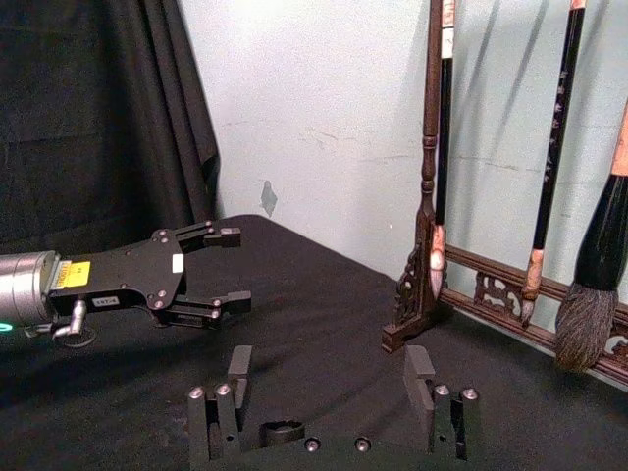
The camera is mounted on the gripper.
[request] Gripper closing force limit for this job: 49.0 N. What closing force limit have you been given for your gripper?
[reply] My gripper's closing force limit is 49.0 N.
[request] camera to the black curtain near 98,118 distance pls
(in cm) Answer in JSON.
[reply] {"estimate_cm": 80.9}
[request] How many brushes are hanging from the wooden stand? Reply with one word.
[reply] Three
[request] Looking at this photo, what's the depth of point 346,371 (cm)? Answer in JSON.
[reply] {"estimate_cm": 37.1}
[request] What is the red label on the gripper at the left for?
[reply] The label on that gripper is yellow, not red, and I can't make out what it is for.
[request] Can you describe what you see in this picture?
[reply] Brushes hang from a dark carved wooden stand on a black-covered surface, with another robot gripper at the left in front of a black curtain, a pale wall behind, and my own gripper's jaws at the bottom.
